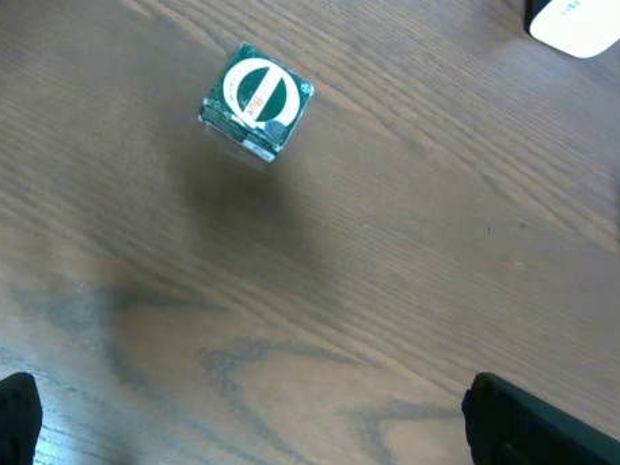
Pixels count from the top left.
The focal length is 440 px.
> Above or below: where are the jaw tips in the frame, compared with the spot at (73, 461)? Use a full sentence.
In the frame, the jaw tips are above the spot at (73, 461).
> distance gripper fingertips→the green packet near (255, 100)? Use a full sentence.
From the fingertips, the distance to the green packet near (255, 100) comes to 9.8 inches.
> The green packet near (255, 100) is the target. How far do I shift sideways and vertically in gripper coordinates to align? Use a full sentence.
In gripper coordinates, pointing the fingers straight at the green packet near (255, 100) calls for a shift of 0.2 inches to the right and 1.1 inches up.
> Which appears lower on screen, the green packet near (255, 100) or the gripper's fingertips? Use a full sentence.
The gripper's fingertips are lower in the image.
